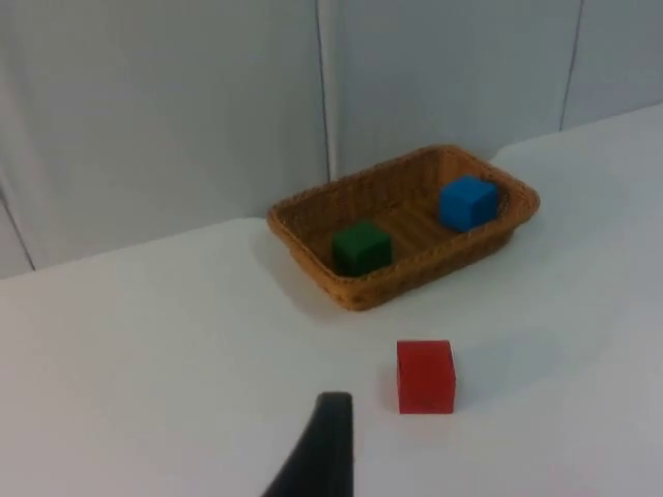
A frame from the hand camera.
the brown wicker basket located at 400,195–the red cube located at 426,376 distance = 34.6 centimeters
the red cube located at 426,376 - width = 5.0 centimeters
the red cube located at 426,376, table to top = 5.0 centimeters
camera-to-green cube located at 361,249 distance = 68.9 centimeters
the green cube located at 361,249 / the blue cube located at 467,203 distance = 15.4 centimeters
